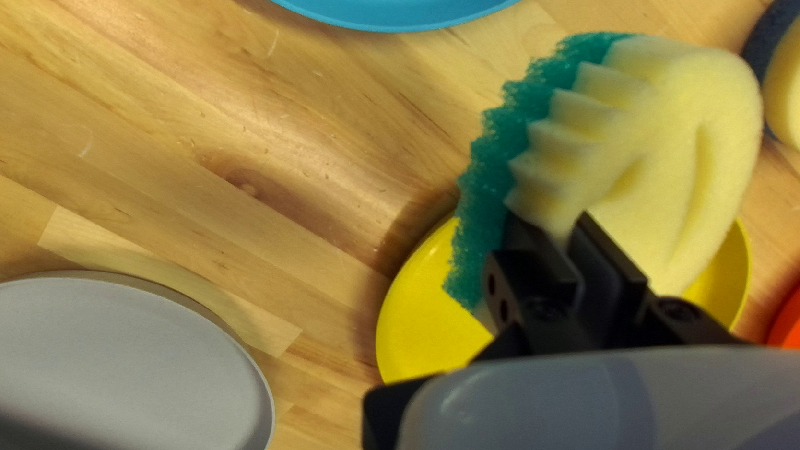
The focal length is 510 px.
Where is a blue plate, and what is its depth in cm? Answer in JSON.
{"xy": [410, 22], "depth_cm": 23.3}
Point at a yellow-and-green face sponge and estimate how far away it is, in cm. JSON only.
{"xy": [621, 137], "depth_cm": 13.1}
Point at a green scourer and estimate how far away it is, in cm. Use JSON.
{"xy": [487, 182], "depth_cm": 15.1}
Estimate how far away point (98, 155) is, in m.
0.288
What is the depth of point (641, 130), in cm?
13.3
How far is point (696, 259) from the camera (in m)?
0.170
